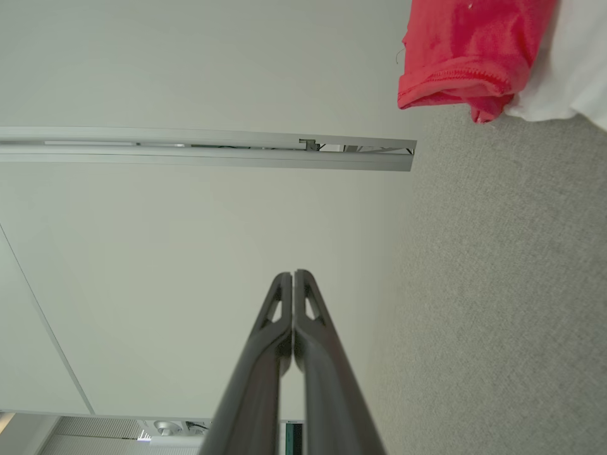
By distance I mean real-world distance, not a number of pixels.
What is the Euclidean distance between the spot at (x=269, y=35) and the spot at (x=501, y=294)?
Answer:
Roughly 60.7 centimetres.
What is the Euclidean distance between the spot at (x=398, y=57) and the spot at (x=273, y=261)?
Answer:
Roughly 52.6 centimetres.
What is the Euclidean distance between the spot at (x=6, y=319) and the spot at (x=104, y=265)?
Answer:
Roughly 40.9 centimetres.
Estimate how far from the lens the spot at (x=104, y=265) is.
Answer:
Roughly 80.9 centimetres.
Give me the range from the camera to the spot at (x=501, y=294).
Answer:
Roughly 20.5 centimetres.
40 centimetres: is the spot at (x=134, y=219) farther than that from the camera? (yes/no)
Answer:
Yes.
